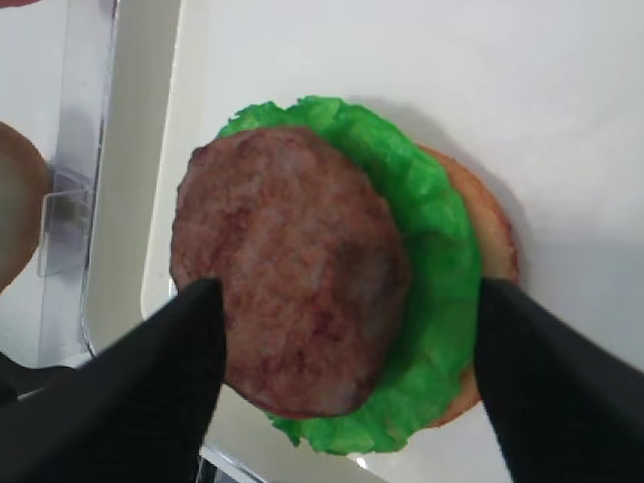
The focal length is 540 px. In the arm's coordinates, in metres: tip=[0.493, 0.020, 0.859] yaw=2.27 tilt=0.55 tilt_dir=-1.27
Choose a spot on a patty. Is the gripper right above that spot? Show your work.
Patty: pixel (293, 266)
Spot straight below the gripper: (406, 276)
Gap right in the image ≈ -0.034 m
Gap up in the image ≈ 0.000 m
Image right, in the arm's axes = (cos(yaw), sin(yaw)) = (cos(2.27), sin(2.27)) = (-0.644, 0.765)
Image up, in the arm's axes = (-sin(yaw), cos(yaw)) = (-0.765, -0.644)
Move = gap right * image right + gap up * image up = -0.034 * (-0.644, 0.765) + 0.000 * (-0.765, -0.644) = (0.022, -0.026) m
Target = tip + move = (0.493, 0.020) + (0.022, -0.026) = (0.515, -0.006) m
Length of the move = sqrt(0.022^2 + (-0.026)^2) = 0.034 m
Lined up (within 0.02 m)? 0.034 >= 0.02, so no
